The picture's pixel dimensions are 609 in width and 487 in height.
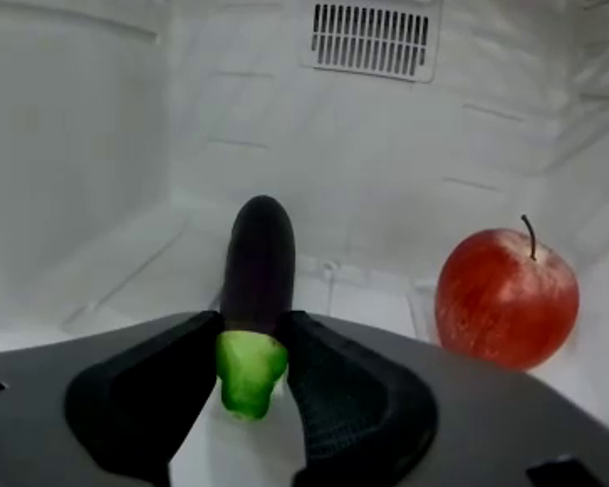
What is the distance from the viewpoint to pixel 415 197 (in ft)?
0.67

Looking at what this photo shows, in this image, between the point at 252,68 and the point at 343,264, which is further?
the point at 343,264

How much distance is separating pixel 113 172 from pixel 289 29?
7.08 inches

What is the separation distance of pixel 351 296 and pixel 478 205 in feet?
0.43

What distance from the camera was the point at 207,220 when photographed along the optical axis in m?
0.23

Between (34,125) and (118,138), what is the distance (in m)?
0.07

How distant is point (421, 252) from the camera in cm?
22.6

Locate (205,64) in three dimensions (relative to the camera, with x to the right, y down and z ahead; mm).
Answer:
(-80, -150, 167)

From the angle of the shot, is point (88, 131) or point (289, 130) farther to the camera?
point (289, 130)

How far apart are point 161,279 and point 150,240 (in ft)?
0.16

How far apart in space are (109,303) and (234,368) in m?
0.10

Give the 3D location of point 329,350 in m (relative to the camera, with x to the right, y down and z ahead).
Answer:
(0.009, 0.035, 0.083)

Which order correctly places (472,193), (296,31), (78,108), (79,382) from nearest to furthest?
(79,382) → (78,108) → (296,31) → (472,193)

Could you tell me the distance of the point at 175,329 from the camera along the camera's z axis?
0.274 ft

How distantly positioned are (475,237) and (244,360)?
129 millimetres

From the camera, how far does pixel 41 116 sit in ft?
0.27

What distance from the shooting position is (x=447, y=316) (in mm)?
130

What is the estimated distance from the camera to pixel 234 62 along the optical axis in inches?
6.50

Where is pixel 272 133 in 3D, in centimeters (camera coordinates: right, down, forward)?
(-2.4, -9.0, 19.2)

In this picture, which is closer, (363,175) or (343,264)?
(363,175)

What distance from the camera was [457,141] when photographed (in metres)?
0.18

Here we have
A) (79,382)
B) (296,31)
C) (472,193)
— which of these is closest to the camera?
(79,382)

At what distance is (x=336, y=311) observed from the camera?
0.17 m
